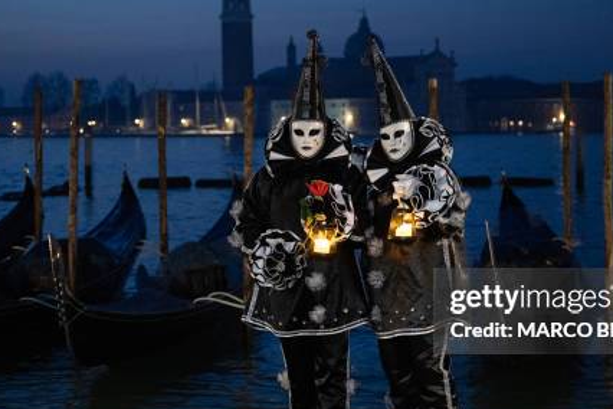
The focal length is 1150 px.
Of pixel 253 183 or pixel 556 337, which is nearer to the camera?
pixel 253 183

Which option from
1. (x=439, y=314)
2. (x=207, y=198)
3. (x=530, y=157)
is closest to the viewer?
(x=439, y=314)

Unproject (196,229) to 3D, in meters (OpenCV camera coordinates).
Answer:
(-2.56, 0.59, 26.94)

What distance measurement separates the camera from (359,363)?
9473 mm

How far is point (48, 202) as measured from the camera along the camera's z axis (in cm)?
3507

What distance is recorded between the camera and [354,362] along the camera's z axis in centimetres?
949

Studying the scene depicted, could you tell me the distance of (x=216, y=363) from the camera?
9.11 m

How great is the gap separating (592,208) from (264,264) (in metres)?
29.8

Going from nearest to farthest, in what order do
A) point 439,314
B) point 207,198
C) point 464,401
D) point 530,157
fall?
point 439,314 → point 464,401 → point 207,198 → point 530,157

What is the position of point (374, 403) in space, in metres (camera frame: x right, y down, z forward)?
(0.47, 1.37, 7.89)

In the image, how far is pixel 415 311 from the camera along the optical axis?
3.61m

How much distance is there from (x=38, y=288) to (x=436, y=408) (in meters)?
6.69

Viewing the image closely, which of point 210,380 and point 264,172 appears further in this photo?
point 210,380

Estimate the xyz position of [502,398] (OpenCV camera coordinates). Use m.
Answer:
(1.36, 1.34, 7.91)

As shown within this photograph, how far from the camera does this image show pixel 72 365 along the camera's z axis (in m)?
9.03

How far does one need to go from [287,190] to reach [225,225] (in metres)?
8.41

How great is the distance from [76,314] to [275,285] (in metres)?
4.96

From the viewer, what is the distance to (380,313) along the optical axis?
3.65 meters

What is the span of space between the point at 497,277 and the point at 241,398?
8.08 feet

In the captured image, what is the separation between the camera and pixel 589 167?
60792 mm

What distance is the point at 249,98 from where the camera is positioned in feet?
33.1

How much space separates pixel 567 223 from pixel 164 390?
5335 millimetres

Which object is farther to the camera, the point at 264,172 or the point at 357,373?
the point at 357,373
